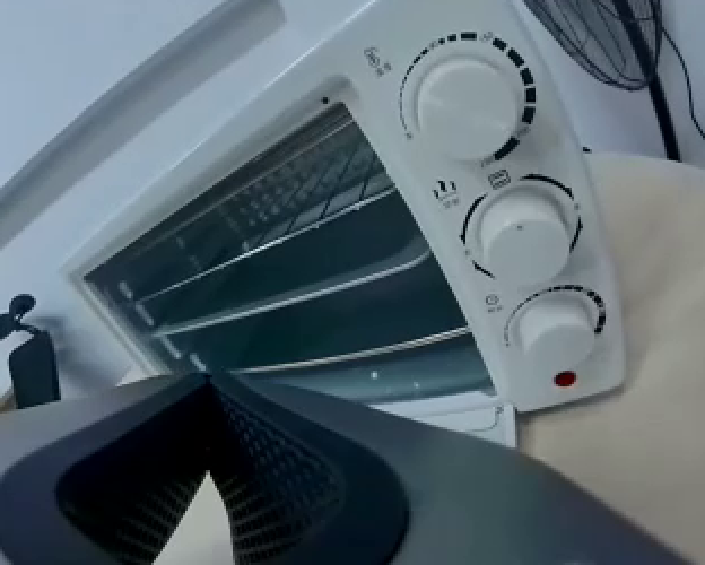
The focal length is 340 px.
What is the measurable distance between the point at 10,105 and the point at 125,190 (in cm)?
57.5

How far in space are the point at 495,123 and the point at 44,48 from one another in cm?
141.6

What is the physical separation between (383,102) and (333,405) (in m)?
0.12

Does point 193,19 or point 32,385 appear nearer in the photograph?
point 193,19

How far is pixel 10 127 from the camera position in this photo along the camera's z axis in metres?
0.72

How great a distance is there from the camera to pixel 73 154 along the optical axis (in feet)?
3.10

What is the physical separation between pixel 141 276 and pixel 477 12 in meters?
0.38

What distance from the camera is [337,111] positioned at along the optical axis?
6.03 inches

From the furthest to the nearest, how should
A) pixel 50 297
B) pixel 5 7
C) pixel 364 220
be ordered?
pixel 50 297 → pixel 5 7 → pixel 364 220

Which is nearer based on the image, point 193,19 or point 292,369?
point 292,369

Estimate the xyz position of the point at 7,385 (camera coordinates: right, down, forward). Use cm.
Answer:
(-167.4, 65.5, 118.2)

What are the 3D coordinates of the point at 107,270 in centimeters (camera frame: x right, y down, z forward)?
(-25.2, -0.4, 29.9)

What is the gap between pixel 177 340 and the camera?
14.40 inches

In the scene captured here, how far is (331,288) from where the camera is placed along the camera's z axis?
0.26m

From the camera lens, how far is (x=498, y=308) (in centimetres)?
18.6

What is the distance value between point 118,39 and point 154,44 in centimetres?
13.7

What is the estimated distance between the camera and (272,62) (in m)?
1.07

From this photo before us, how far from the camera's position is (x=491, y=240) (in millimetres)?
151

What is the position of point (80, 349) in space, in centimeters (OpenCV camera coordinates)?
(-118.5, 36.8, 123.8)

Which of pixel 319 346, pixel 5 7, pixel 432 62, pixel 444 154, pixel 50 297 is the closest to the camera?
pixel 432 62

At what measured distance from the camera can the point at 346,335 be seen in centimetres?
33.5

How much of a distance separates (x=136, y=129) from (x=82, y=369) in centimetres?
115.8
